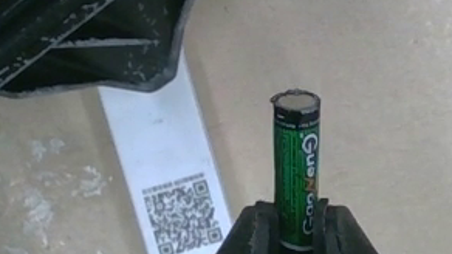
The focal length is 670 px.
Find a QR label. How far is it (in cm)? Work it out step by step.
Position in the image: (178, 200)
Endpoints: (172, 181), (192, 247)
Size in pixels = √((192 − 172)² + (247 − 181)²) = 69 px
Actual size ≈ 2.8 cm
Distance = focal length × actual size / size in pixels = 670 × 2.8 / 69 = 27.2 cm
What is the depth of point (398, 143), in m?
0.30
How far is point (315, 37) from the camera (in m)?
0.29
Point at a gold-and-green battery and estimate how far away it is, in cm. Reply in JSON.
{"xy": [297, 104], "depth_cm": 13.3}
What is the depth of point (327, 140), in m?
0.29
